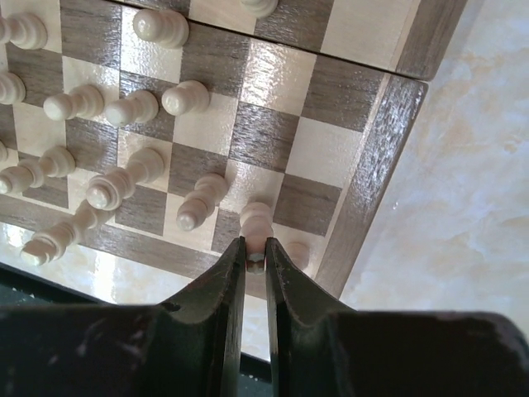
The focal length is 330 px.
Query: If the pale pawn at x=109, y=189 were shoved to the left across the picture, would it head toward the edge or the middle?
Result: the edge
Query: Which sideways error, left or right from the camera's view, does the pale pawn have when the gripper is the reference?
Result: left
